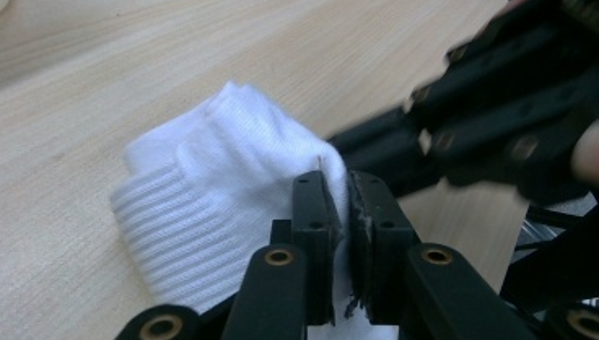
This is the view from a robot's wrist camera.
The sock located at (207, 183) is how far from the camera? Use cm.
11.2 cm
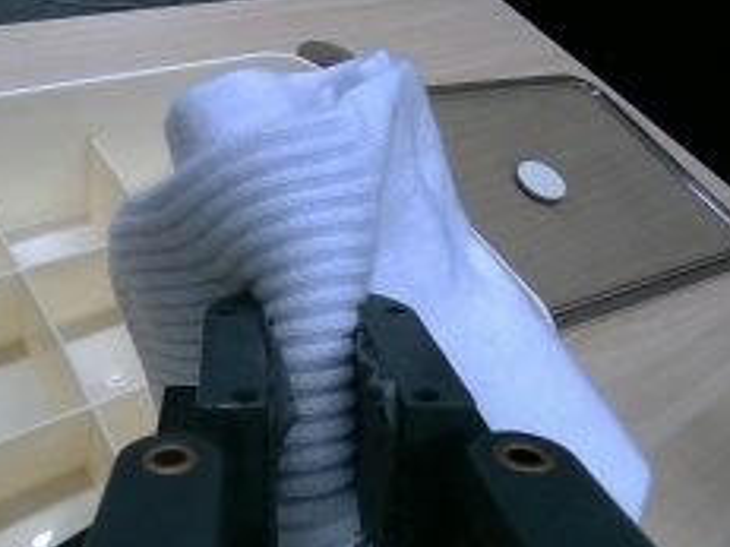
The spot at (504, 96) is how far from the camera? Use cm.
56.3 cm
